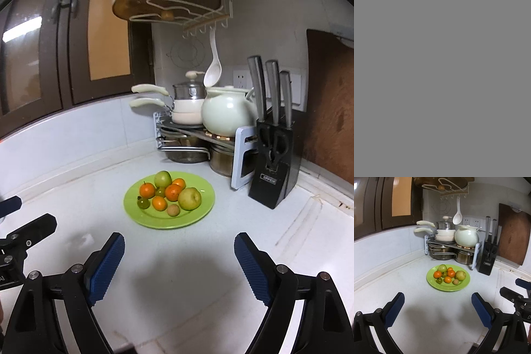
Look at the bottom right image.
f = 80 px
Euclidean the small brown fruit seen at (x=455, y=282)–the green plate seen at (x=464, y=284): 1.7 inches.
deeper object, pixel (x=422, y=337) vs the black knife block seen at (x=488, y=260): The black knife block seen at (x=488, y=260).
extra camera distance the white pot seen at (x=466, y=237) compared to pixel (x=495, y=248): 3.2 inches.
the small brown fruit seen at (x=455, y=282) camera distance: 14.8 inches.
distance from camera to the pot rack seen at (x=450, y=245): 20.8 inches.
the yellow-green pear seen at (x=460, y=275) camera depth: 15.4 inches.
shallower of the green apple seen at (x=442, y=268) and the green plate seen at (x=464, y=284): The green plate.
